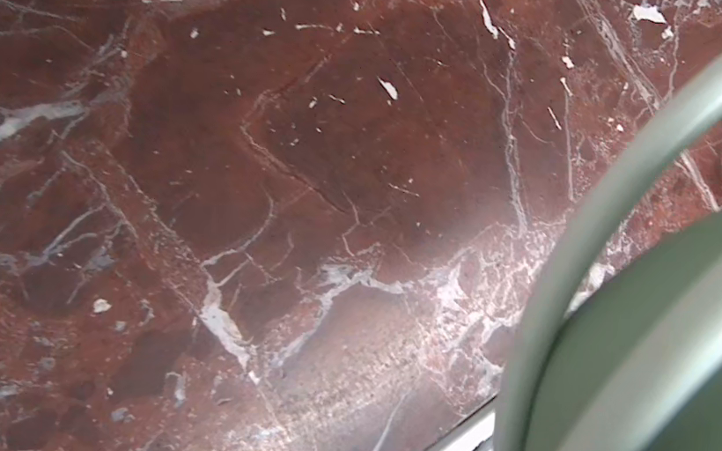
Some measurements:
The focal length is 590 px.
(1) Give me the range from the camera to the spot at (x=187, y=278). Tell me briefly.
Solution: The depth is 32.1 centimeters.
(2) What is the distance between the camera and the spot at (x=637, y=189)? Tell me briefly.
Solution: Somewhere near 7.2 centimeters.
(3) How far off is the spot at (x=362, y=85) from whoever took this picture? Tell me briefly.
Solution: It's roughly 33.0 centimeters from the lens.
